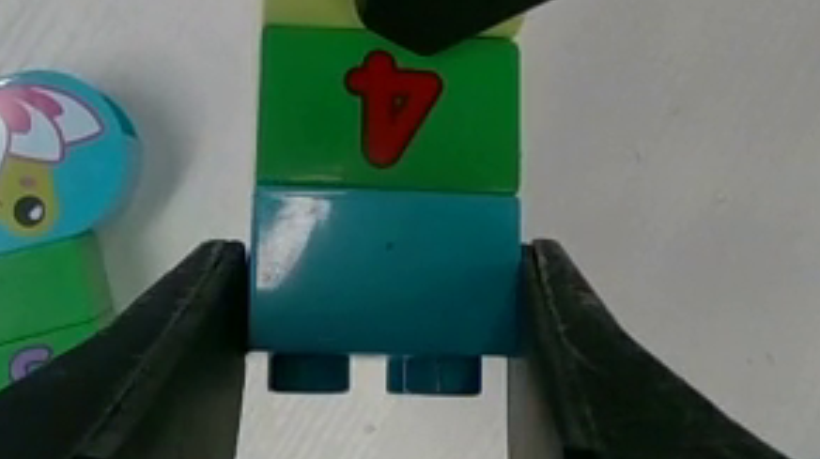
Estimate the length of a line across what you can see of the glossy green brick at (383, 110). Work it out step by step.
True span ≈ 3.0 cm
Endpoints: (261, 105), (518, 116)
Apparent span = √((518 - 261)² + (116 - 105)²) = 257 px
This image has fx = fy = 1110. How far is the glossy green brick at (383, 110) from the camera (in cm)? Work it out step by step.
Distance from the camera = focal length × true span / apparent span = 1110 × 3.0 / 257 = 13.0 cm
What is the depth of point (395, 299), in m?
0.125
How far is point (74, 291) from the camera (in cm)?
24.3
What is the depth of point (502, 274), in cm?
12.7
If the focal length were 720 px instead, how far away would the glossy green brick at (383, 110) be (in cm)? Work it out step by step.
Distance from the camera = focal length × true span / apparent span = 720 × 3.0 / 257 = 8.4 cm
